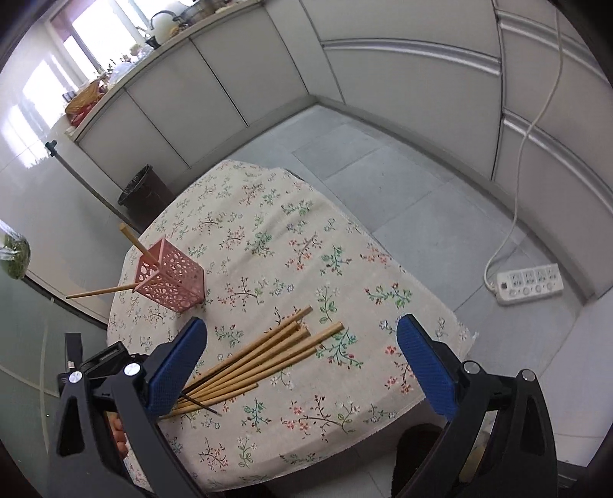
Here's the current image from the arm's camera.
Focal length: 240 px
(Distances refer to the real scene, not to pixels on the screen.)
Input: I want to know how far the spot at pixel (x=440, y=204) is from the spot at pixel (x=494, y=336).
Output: 388 millimetres
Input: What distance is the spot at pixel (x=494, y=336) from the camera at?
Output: 361 millimetres
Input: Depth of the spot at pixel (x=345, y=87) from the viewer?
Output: 801 millimetres
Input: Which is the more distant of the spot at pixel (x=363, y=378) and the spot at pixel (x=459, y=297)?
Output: the spot at pixel (x=459, y=297)
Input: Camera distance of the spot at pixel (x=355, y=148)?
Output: 855 millimetres
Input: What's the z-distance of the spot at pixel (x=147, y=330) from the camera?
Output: 382 millimetres
